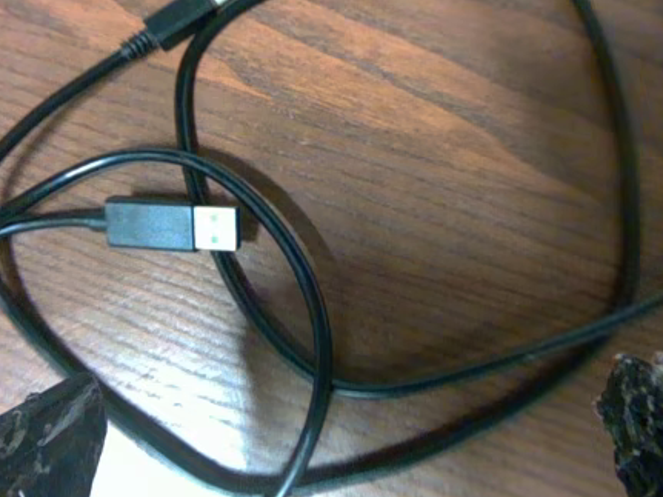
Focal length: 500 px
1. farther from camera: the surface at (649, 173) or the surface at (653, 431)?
the surface at (649, 173)
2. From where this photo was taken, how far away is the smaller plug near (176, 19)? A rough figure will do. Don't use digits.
six inches
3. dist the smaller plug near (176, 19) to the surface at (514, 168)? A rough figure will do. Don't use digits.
four inches
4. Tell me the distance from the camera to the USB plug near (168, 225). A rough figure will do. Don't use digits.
five inches
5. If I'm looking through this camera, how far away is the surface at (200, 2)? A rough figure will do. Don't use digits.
six inches
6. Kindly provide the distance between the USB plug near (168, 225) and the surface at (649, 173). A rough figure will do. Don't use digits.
five inches
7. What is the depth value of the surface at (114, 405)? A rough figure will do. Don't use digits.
six inches
